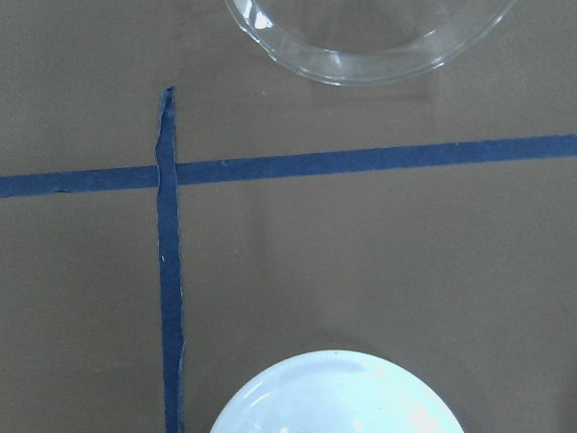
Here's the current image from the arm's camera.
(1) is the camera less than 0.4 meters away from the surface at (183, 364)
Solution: yes
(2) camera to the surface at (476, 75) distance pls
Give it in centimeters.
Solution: 21.1 centimeters
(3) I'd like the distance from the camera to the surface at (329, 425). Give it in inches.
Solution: 7.4 inches
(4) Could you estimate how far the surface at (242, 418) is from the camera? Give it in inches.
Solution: 7.3 inches
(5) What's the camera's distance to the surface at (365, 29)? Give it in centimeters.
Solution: 21.4 centimeters
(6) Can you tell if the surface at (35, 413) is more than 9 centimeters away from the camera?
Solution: yes
